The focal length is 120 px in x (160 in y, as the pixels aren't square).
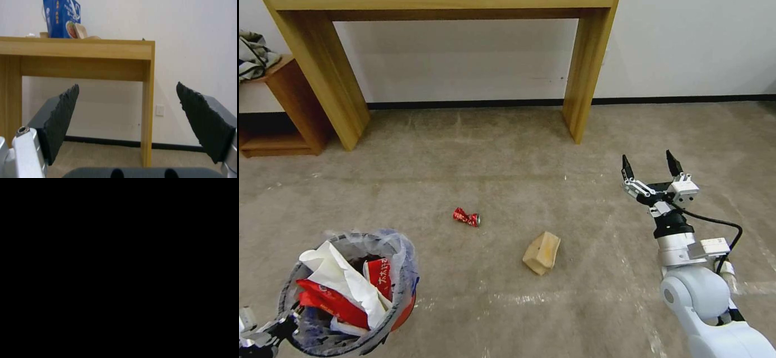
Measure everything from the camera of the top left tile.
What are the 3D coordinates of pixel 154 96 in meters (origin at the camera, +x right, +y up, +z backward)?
(0.394, -0.061, -1.326)

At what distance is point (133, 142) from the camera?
134.9cm

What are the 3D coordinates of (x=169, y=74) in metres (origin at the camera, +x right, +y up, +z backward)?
(0.548, 0.119, -1.304)

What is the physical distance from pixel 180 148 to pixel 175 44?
846 millimetres

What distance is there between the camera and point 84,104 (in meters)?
1.41

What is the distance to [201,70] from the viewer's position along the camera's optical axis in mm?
1274

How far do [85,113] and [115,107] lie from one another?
36.6 centimetres

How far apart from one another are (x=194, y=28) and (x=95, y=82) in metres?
1.16

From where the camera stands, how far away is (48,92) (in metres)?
1.44

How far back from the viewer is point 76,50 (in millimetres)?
973

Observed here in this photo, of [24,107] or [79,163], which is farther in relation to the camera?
[24,107]

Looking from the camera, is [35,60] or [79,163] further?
[35,60]

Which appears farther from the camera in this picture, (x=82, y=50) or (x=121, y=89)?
(x=121, y=89)

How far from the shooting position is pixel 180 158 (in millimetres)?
1182

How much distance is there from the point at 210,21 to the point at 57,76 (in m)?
1.69

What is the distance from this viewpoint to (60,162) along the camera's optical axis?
3.437 ft

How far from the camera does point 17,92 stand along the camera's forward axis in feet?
4.15

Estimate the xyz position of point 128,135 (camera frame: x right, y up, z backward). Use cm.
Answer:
(10.3, -39.4, -136.4)

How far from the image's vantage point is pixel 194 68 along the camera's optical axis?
1279 millimetres

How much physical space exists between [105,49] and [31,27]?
3.487ft

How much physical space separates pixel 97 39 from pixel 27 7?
1081 millimetres
